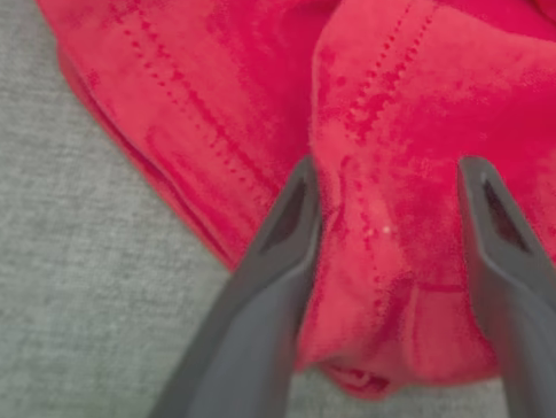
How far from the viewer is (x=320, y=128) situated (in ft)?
0.366

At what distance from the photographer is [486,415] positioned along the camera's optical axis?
0.105 m

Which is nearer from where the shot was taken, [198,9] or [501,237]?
[501,237]

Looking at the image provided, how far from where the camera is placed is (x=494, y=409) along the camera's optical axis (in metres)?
0.106

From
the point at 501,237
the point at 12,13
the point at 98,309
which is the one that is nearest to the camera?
the point at 501,237

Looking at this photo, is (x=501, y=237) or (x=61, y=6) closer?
(x=501, y=237)

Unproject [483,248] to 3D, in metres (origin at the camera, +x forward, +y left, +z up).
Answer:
(0.081, -0.030, -0.006)

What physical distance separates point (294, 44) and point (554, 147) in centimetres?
6.7

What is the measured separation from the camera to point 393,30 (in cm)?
12.0

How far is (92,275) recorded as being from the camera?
11.3 cm

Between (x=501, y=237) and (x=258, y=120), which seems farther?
(x=258, y=120)

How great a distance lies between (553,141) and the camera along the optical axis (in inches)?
4.89

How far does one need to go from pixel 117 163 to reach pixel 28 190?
0.053 feet

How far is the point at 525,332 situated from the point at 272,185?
0.063m

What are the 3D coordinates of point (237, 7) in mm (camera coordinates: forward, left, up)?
(132, 10, 47)

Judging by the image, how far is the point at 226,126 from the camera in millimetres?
125

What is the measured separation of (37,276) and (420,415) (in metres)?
0.073

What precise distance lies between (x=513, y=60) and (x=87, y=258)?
0.319ft

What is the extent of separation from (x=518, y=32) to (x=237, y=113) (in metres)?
0.084

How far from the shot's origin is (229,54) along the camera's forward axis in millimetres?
131

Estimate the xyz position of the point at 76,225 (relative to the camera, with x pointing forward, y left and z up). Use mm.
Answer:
(117, 37, -3)

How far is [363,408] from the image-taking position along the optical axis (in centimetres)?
10.6

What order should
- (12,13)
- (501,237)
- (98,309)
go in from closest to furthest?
1. (501,237)
2. (98,309)
3. (12,13)
